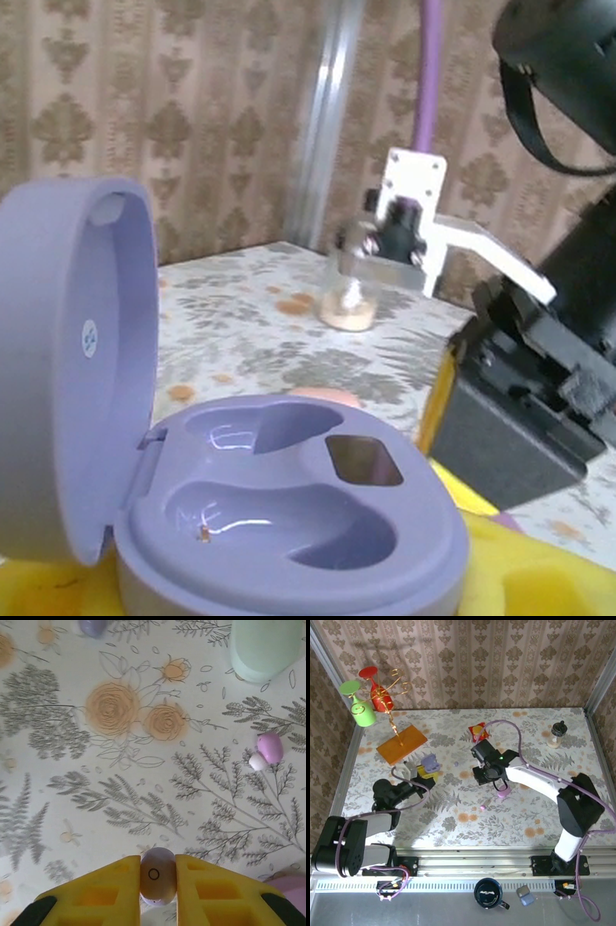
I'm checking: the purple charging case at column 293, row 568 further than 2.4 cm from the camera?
Yes
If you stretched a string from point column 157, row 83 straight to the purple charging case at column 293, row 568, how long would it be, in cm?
About 68.6 cm apart.
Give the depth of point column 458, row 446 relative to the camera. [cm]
Its depth is about 23.2 cm.
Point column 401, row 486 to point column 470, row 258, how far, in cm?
~80.6 cm
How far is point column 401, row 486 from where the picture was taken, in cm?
That's 7.2 cm.
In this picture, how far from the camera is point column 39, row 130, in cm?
56.4 cm.
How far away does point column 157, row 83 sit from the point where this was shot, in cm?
Somewhere near 66.2 cm.
